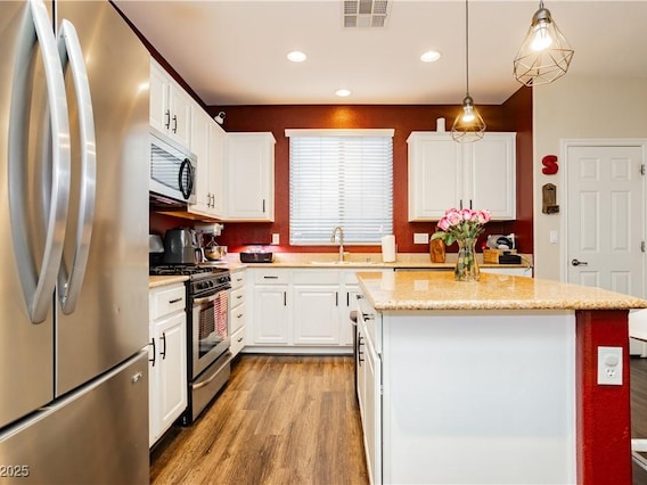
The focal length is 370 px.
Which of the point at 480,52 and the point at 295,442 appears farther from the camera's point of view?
the point at 480,52

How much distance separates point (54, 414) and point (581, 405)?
166 centimetres

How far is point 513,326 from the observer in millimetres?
1379

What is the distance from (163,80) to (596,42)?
3.32 meters

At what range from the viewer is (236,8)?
2.49 metres

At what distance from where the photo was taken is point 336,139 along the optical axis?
4287 millimetres

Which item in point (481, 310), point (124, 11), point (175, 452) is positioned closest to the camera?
point (481, 310)

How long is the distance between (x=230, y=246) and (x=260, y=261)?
0.57 metres

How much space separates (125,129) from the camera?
122cm

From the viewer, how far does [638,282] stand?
11.7 ft

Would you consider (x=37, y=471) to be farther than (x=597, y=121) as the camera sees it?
No

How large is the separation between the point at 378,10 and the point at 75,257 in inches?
95.9

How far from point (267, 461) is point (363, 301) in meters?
0.97

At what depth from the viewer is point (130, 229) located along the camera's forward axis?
1257mm

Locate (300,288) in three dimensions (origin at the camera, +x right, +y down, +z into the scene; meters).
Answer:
(-0.23, 0.46, 3.71)

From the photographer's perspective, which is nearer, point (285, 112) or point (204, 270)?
point (204, 270)

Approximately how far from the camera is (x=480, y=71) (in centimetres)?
340

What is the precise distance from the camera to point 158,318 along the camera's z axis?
1943 mm

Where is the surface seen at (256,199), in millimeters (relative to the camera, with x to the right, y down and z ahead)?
(-721, -464, 4039)

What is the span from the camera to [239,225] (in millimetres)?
4309

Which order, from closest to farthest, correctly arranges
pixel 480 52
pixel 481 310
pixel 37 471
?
1. pixel 37 471
2. pixel 481 310
3. pixel 480 52

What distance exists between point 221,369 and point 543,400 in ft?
6.98

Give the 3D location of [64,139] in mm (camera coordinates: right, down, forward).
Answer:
(-579, -230, 839)
